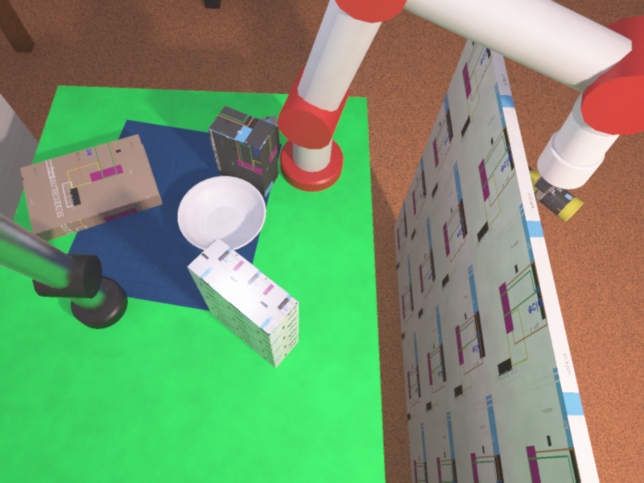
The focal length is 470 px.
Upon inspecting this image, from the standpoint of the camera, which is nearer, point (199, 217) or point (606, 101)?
point (606, 101)

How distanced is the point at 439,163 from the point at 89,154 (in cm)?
75.8

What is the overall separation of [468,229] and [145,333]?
62.0 cm

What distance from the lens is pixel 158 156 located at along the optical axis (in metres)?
0.977

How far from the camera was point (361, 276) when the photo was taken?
88.0 centimetres

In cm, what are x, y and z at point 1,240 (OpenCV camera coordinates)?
(-34.6, -0.1, 51.1)

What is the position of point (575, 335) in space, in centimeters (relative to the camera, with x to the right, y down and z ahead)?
(81.2, 30.0, 151.5)

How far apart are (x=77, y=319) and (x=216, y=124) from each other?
40.4 cm

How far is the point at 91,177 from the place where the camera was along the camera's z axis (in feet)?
2.980

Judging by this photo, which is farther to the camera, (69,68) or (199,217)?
(69,68)

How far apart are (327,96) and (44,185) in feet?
1.862

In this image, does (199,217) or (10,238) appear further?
(199,217)

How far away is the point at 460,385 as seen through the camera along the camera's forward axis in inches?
36.86

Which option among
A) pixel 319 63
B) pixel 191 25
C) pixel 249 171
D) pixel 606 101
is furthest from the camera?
pixel 191 25

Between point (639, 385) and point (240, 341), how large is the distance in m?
1.312

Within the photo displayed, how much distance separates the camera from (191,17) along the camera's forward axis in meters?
2.073

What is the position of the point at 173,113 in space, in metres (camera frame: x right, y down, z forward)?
(-0.323, -0.279, 1.029)

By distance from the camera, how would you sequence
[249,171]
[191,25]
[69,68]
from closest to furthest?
1. [249,171]
2. [69,68]
3. [191,25]

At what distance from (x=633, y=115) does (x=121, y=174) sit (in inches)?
33.05

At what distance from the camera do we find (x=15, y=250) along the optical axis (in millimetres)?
539

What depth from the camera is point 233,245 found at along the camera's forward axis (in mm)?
880

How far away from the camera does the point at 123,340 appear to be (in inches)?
31.78

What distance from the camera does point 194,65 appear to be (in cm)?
194.8
